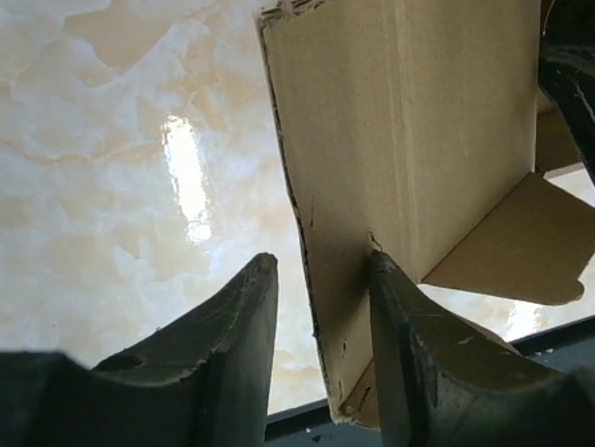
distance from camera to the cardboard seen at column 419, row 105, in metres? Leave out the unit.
0.152
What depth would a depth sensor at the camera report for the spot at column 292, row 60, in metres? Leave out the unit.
0.105
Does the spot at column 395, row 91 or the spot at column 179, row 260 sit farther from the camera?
spot at column 179, row 260
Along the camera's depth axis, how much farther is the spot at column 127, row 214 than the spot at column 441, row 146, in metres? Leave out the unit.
0.091
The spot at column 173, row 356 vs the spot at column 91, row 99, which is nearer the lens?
spot at column 173, row 356
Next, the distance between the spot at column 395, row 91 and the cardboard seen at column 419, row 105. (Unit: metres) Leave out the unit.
0.015
